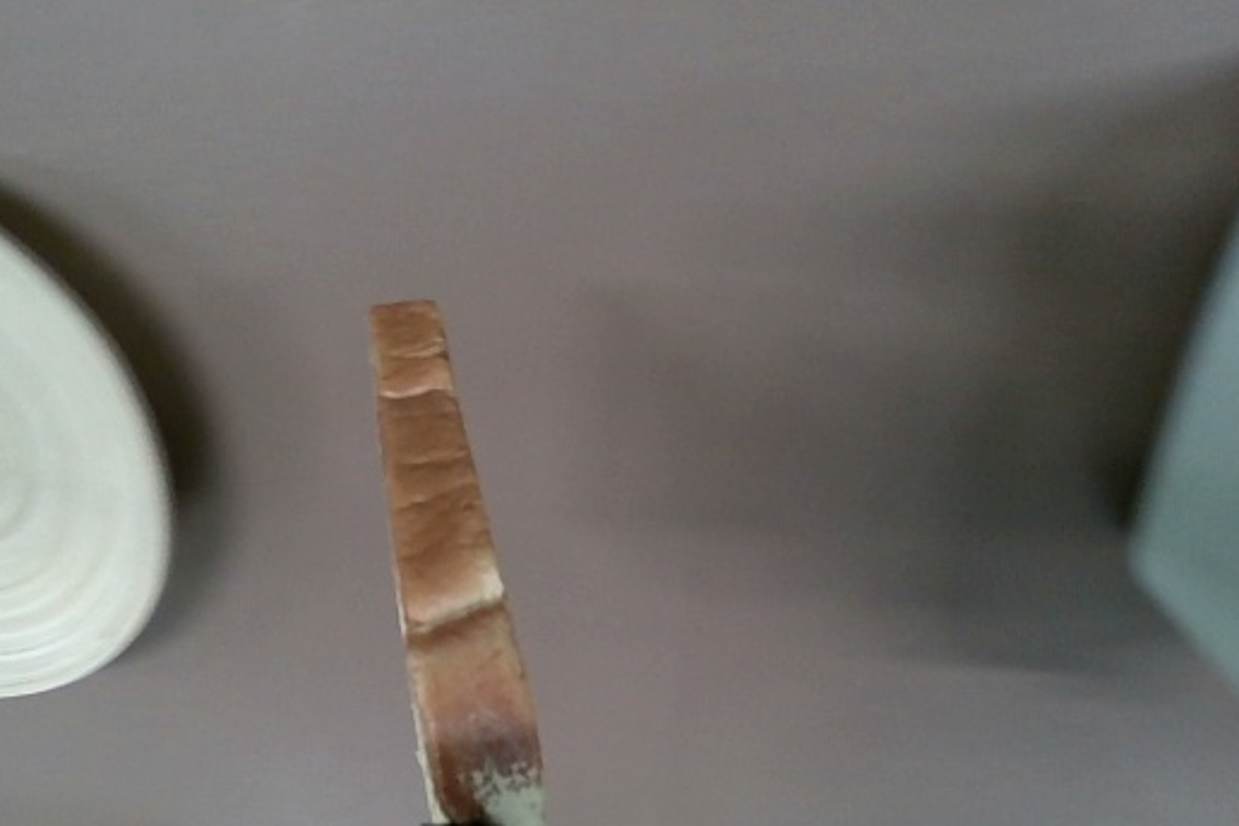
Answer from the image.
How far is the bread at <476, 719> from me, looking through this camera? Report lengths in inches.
5.9

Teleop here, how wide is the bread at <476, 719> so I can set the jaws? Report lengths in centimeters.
1.8

